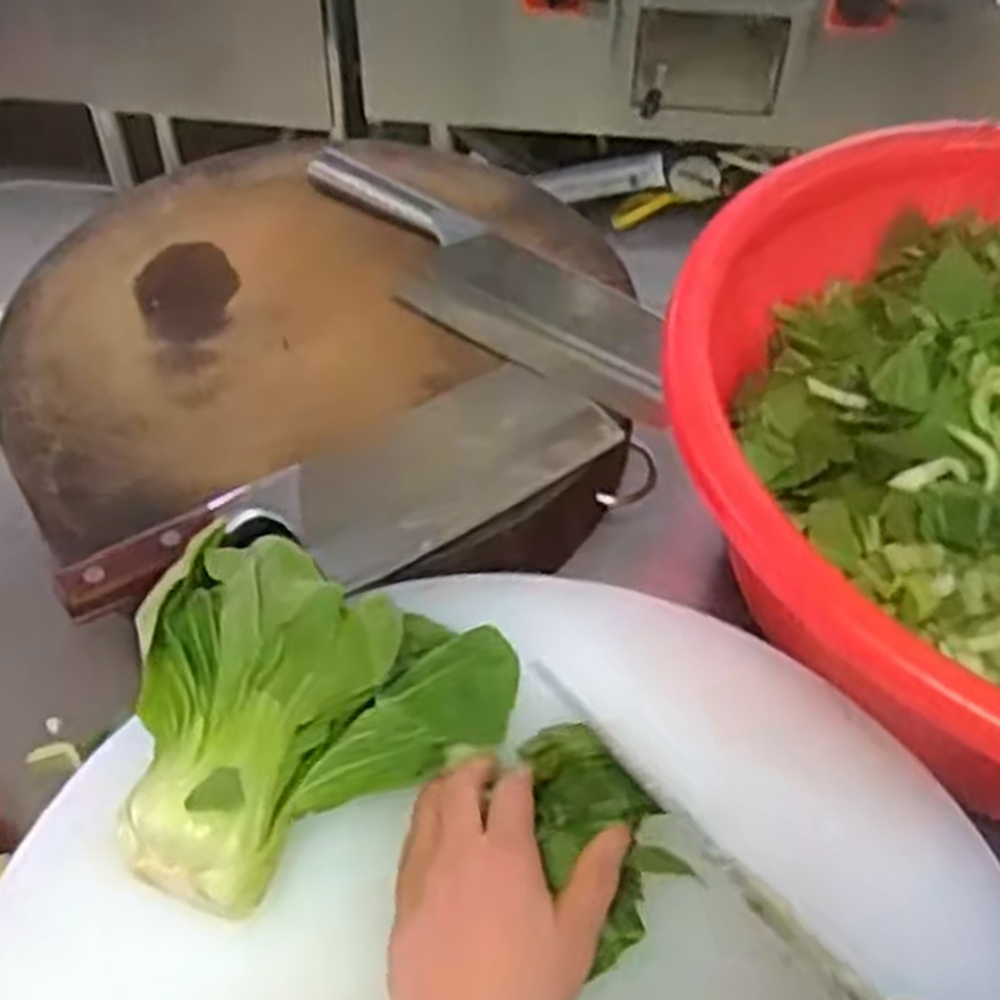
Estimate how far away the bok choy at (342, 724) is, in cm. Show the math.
Edges: (137, 704), (515, 704)
True size ≈ 17.6 cm
Apparent size = 515 − 137 = 378 px
Focal length ≈ 1120 px
Distance from the camera = focal length × true size / apparent size = 1120 × 17.6 / 378 = 52.1 cm
